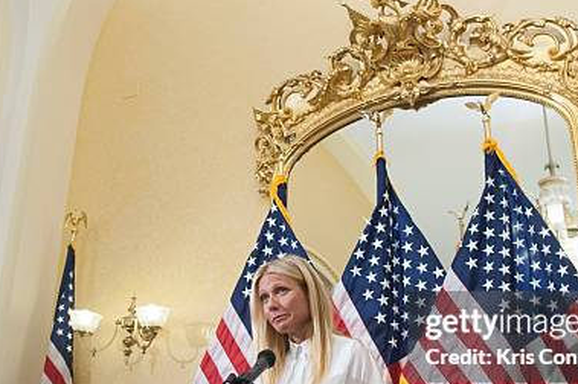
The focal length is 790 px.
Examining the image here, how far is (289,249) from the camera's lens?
380 centimetres

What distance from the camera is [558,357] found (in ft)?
10.2

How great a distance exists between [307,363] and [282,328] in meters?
0.13

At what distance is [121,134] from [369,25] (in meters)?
1.74

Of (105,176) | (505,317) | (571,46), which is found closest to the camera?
(505,317)

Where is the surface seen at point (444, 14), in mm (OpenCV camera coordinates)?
(830, -946, 4255)

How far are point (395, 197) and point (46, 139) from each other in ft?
7.85

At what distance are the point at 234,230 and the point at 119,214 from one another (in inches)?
32.7

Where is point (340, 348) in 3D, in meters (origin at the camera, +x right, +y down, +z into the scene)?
(0.14, 0.41, 2.07)

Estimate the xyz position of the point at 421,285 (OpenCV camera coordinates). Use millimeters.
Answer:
(588, 416, 3482)

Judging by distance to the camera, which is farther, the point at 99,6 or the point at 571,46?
the point at 99,6

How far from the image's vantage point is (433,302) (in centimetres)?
343

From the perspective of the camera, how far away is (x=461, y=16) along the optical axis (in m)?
4.25

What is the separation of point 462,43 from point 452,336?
1673mm

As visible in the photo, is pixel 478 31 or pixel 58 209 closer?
pixel 478 31

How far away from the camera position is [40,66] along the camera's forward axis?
17.0ft

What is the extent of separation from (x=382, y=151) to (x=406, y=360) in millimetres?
1112

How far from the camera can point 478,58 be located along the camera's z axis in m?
4.05

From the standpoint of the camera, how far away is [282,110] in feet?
14.4

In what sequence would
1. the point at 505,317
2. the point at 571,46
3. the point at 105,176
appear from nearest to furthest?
the point at 505,317
the point at 571,46
the point at 105,176

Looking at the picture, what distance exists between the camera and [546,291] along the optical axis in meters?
3.23

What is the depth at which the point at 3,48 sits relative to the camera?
17.2ft

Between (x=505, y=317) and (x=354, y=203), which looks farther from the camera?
(x=354, y=203)
